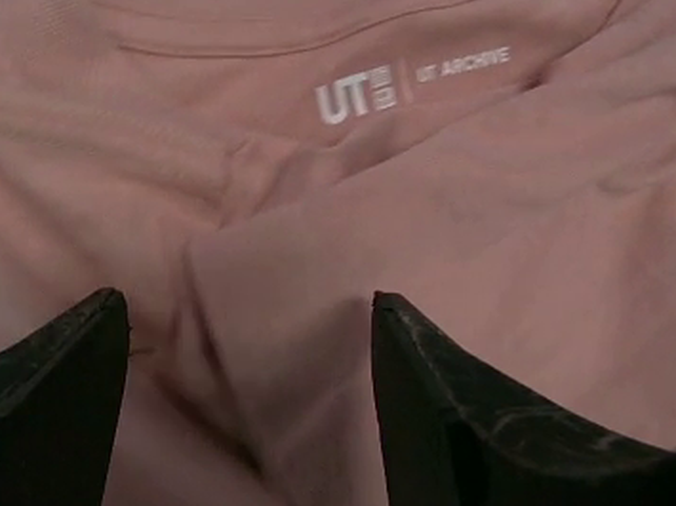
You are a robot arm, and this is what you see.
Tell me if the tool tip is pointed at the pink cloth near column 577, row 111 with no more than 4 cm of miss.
no

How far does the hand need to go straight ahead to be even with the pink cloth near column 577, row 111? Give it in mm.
around 51 mm

